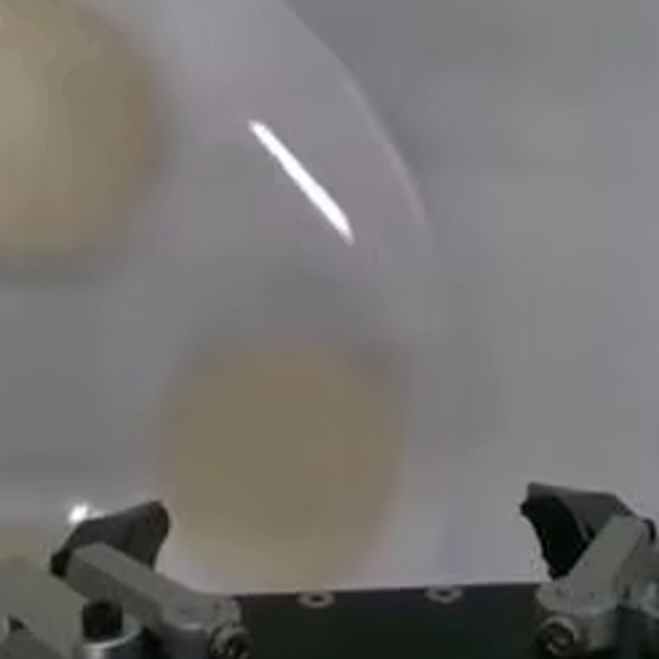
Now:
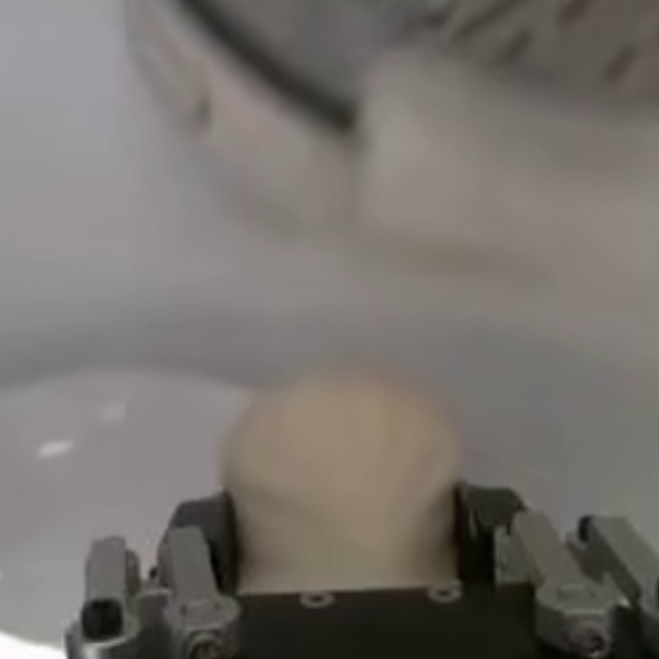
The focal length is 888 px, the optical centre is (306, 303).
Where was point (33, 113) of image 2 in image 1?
out of view
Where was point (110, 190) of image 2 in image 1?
out of view
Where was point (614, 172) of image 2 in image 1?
out of view
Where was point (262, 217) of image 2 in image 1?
out of view
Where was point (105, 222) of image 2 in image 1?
out of view
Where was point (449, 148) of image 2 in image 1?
out of view
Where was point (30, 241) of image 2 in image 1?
out of view
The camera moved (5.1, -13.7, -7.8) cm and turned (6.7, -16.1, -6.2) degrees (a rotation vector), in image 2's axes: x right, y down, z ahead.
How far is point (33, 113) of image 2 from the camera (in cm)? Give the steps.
Same point in image 1: out of view, so can't triangulate
Depth ~ 40.5 cm
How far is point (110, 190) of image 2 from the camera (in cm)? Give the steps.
Same point in image 1: out of view, so can't triangulate
Depth ~ 40.4 cm
